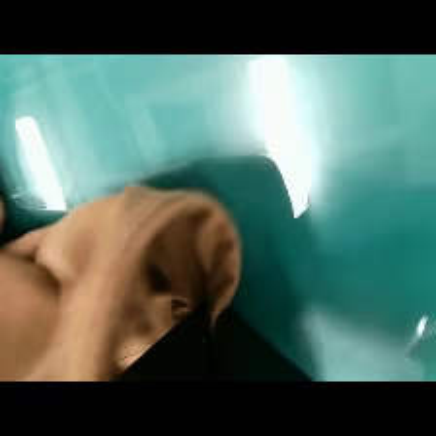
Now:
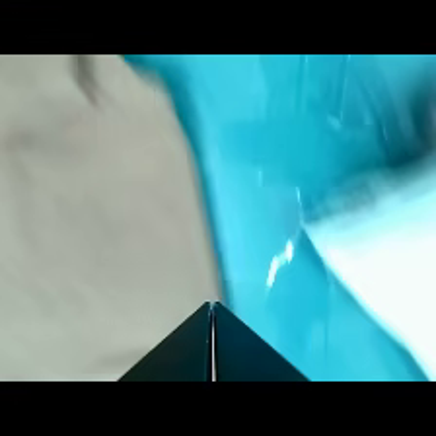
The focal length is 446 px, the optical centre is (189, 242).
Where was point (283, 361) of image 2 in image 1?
on the gripper
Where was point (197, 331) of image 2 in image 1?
on the gripper
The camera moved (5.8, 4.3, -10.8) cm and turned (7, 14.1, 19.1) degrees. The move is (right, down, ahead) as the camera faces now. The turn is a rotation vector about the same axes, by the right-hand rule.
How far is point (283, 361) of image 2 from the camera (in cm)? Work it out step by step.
Match in image 1: it moves with the camera, so can't triangulate
Depth ≈ 11.6 cm
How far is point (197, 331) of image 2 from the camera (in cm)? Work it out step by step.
Match in image 1: it moves with the camera, so can't triangulate
Depth ≈ 13.7 cm
